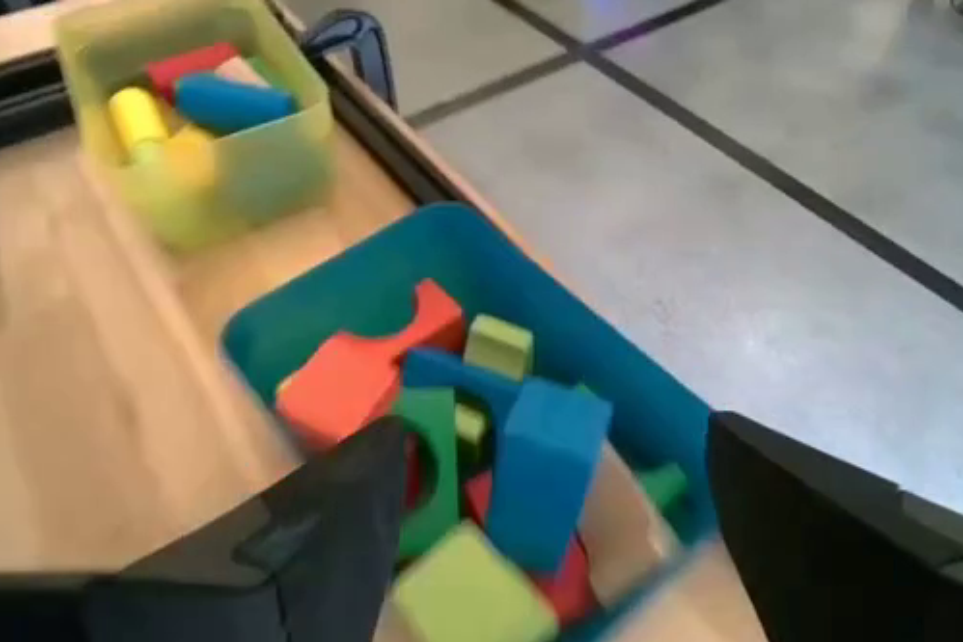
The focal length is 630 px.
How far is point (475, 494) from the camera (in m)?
0.23
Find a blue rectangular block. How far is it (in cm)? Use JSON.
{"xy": [550, 442], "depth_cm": 18.4}
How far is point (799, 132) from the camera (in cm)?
185.3
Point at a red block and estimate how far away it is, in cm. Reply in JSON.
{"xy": [159, 68], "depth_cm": 43.4}
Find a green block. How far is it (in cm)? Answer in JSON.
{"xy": [477, 614], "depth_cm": 17.1}
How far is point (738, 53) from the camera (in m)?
2.12
